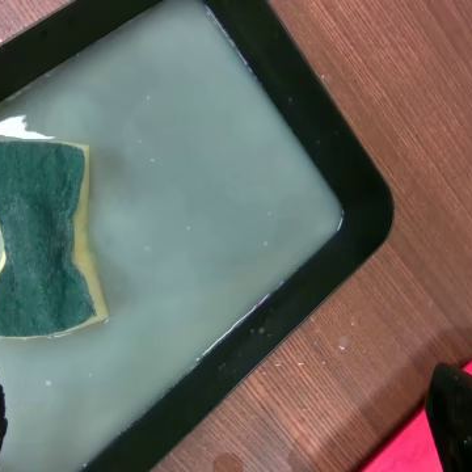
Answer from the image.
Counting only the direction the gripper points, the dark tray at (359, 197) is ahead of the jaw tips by 17 cm.
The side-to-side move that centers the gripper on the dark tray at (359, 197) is 9 cm to the right.
